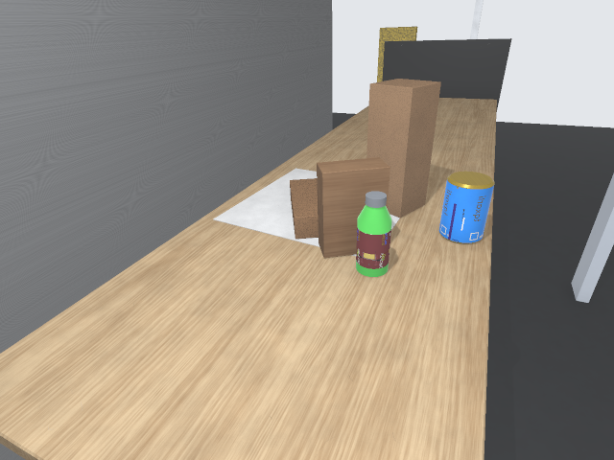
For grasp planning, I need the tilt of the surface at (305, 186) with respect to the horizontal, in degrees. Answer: 0°
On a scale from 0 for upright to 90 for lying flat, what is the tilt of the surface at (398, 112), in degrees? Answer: 0°
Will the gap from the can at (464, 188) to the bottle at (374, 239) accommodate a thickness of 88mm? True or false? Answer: True
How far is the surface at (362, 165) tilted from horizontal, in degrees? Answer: 2°
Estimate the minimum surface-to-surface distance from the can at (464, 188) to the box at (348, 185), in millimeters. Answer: 117mm
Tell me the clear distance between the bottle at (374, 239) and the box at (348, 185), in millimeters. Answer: 17mm
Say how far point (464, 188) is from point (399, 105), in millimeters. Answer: 184mm
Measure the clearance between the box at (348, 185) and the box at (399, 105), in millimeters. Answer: 94mm
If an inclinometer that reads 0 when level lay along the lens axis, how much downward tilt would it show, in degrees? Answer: 29°
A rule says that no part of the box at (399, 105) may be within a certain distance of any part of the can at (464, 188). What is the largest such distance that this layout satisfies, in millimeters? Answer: 77mm
